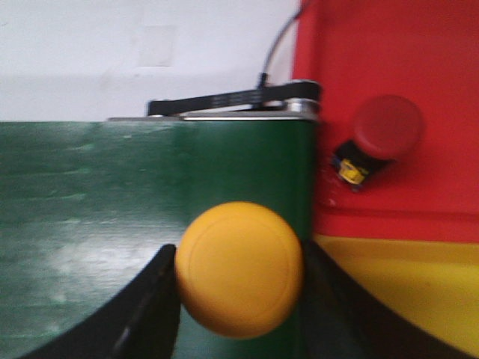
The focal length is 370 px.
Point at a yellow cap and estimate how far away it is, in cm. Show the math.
Pixel: (238, 259)
Endpoints: (239, 202), (239, 337)
Apparent size = 337 - 202 = 135 px
Actual size: about 3.6 cm
Depth = focal length * actual size / apparent size = 370 * 3.6 / 135 = 9.9 cm
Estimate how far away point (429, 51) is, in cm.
29.9
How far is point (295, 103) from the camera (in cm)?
21.9
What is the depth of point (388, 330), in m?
0.069
